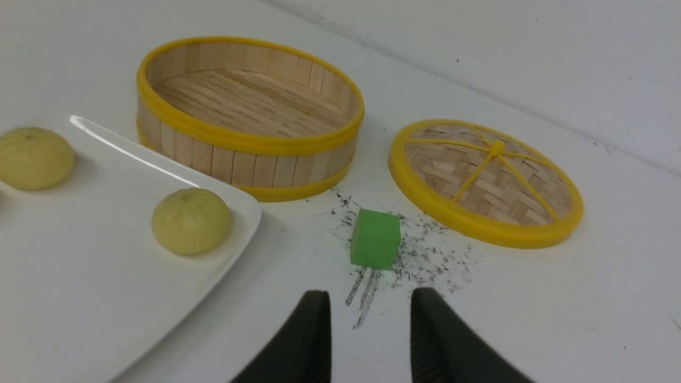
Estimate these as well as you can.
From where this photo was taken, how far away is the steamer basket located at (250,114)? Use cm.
Roughly 50.7 centimeters.

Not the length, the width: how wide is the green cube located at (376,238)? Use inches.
Roughly 1.6 inches.

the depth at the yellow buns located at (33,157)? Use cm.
Roughly 36.7 centimeters.

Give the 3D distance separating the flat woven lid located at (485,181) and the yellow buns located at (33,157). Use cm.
Roughly 40.2 centimeters.

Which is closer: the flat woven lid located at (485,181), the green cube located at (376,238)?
The green cube.

